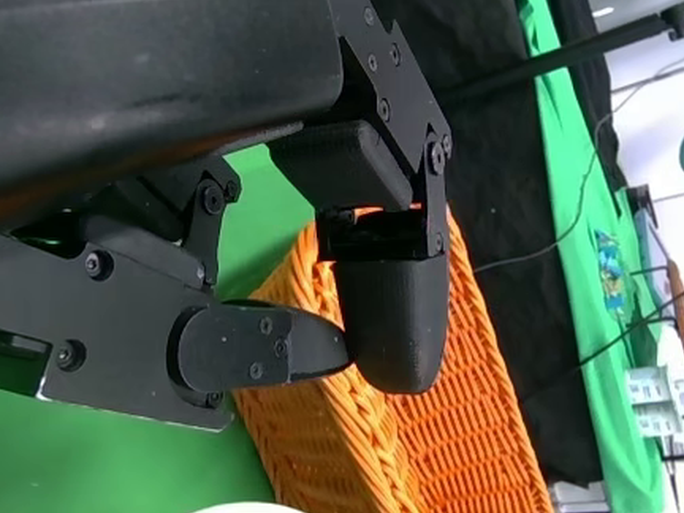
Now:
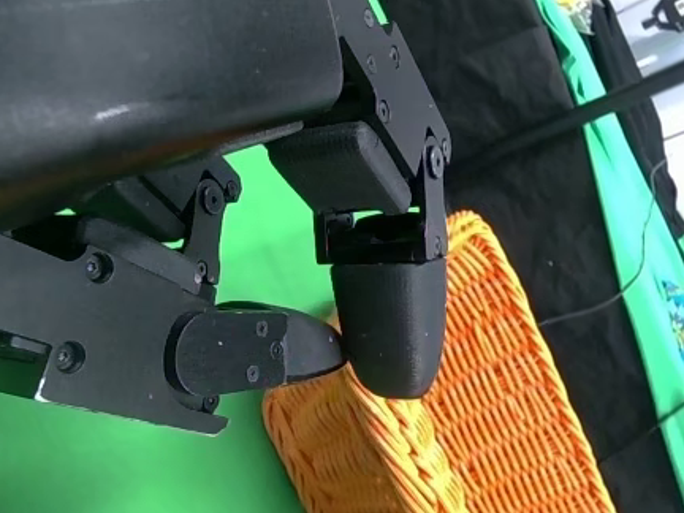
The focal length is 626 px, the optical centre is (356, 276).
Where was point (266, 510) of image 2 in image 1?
[216, 437]
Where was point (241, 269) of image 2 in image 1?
hidden
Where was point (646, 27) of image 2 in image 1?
out of view
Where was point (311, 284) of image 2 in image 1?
[263, 221]
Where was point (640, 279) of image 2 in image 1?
[575, 230]
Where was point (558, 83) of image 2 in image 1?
[514, 32]
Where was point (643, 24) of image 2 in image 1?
out of view
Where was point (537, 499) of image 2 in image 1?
[462, 432]
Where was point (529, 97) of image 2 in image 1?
[485, 44]
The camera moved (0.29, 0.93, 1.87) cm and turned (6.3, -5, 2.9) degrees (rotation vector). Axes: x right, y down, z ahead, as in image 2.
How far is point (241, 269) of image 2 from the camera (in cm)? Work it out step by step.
In image 1: hidden, so can't triangulate
Depth by eye ≈ 30.0 cm
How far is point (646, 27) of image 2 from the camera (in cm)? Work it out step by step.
In image 1: out of view, so can't triangulate
Depth by eye ≈ 123.8 cm
